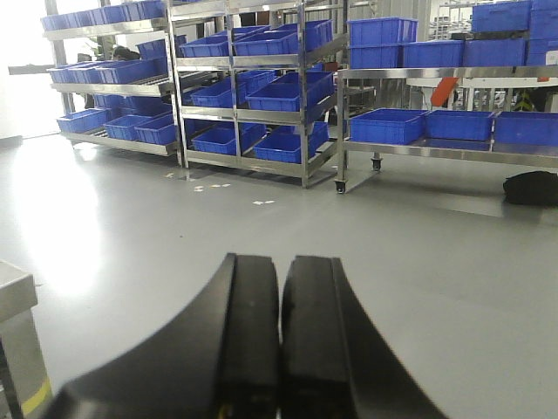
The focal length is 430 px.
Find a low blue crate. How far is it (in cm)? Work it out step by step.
Position in the image: (399, 127)
Edge pixels: (350, 124), (424, 128)
Span in pixels = √((424 - 350)² + (128 - 124)²) = 74 px
True span ≈ 49.0 cm
Distance = focal length × true span / span in pixels = 430 × 49.0 / 74 = 284.7 cm
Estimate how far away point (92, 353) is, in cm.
149.9
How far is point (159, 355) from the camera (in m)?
0.07
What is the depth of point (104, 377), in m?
0.07
